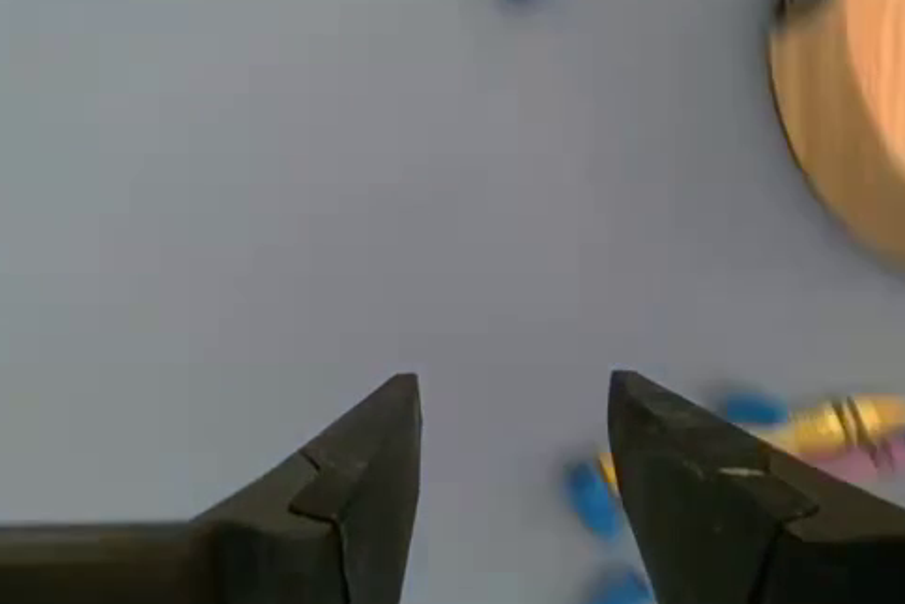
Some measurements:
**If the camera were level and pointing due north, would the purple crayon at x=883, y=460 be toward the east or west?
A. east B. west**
A

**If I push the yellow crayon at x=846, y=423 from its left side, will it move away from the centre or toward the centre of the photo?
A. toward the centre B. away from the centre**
B

